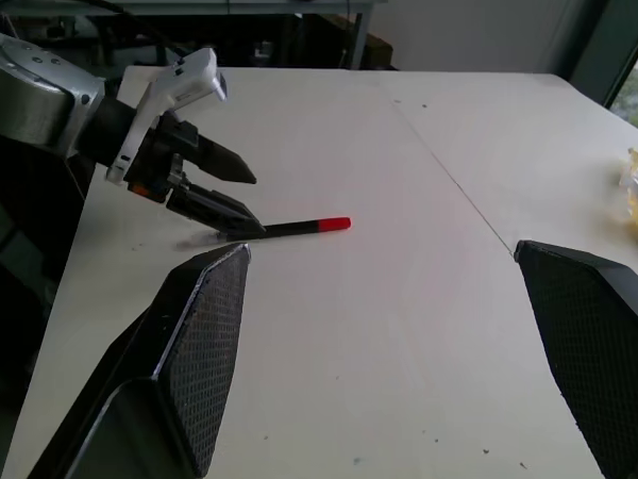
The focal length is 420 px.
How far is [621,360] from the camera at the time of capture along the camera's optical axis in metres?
0.067

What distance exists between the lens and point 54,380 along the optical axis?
10.08 inches

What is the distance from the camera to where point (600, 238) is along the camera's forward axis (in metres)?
0.416

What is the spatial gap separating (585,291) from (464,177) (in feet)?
1.420

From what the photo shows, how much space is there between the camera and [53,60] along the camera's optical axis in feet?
0.893

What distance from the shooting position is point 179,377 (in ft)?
0.207

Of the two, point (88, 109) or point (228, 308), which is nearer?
point (228, 308)

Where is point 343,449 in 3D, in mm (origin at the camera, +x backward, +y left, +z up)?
(-237, -14, -119)

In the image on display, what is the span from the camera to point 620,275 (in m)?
0.071

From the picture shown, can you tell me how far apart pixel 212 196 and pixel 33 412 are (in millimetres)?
176

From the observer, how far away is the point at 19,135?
0.262 meters

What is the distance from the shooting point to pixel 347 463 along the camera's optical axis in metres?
0.231

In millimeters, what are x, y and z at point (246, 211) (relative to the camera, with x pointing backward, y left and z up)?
(-337, 58, 23)

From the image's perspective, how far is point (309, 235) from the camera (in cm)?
37.5

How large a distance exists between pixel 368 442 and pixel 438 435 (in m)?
0.043

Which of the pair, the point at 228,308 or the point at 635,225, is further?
the point at 635,225

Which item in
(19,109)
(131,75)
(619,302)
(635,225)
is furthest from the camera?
(131,75)

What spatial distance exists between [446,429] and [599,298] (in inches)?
8.24

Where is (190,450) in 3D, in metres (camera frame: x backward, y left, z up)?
(-0.066, 0.020, -0.033)

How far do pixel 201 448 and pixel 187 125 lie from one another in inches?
10.98

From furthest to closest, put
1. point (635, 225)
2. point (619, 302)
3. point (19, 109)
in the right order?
point (635, 225)
point (19, 109)
point (619, 302)

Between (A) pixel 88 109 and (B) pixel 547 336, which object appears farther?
(A) pixel 88 109

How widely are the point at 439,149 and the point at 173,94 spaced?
1.153 ft
